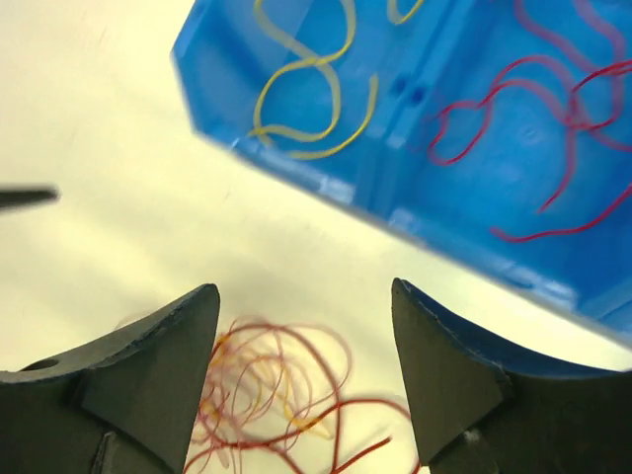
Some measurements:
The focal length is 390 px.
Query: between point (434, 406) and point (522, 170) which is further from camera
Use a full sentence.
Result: For point (434, 406) versus point (522, 170), the deeper object is point (522, 170).
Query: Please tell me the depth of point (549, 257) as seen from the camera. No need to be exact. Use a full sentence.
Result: Seen from the camera, point (549, 257) lies at a depth of 11 inches.
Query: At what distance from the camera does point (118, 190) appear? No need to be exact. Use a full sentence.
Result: Point (118, 190) has a depth from the camera of 15 inches.
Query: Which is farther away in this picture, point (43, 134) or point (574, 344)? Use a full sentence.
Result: Comparing point (574, 344) and point (43, 134), the more distant object is point (43, 134).
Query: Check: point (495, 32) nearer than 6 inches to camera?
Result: nope
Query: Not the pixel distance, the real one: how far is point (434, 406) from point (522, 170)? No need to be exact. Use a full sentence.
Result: The distance of point (434, 406) from point (522, 170) is about 10 inches.
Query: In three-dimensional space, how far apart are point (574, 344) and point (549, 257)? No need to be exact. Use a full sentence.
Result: The estimated distance from point (549, 257) to point (574, 344) is 3 inches.
